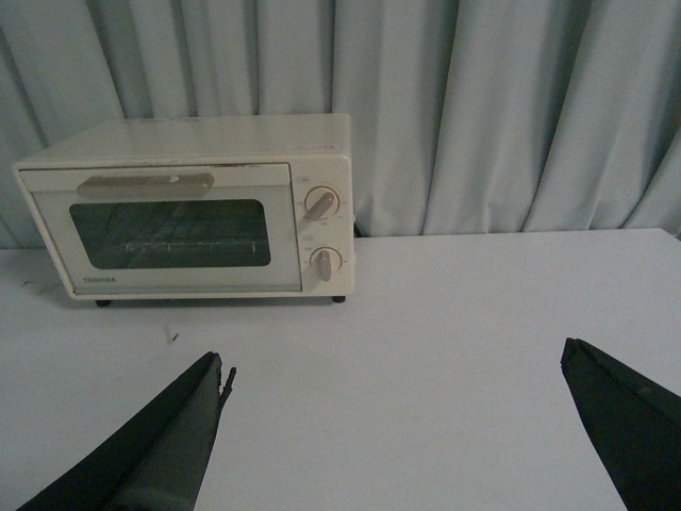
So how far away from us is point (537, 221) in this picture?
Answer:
63 centimeters
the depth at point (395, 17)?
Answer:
47 centimeters
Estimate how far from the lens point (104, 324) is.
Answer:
51 centimeters
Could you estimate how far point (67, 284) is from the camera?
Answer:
49 centimeters
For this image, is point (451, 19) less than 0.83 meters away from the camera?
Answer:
yes
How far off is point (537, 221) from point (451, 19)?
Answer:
31 centimeters
